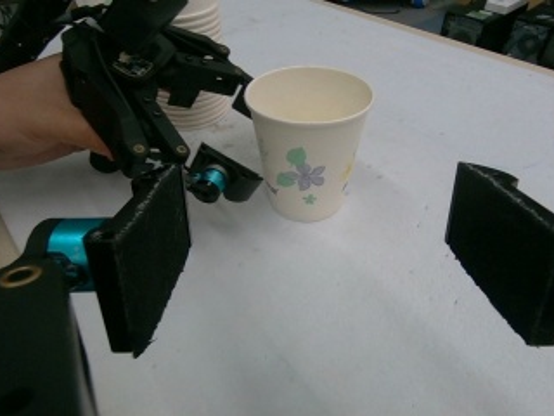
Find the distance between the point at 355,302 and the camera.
Approximately 0.206 m.
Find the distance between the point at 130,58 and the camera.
Approximately 0.213 m.
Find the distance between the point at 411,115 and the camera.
Approximately 0.346 m.
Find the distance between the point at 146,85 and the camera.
Approximately 0.219 m.
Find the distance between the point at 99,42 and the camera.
Approximately 0.207 m.
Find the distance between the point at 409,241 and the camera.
Approximately 0.236 m.
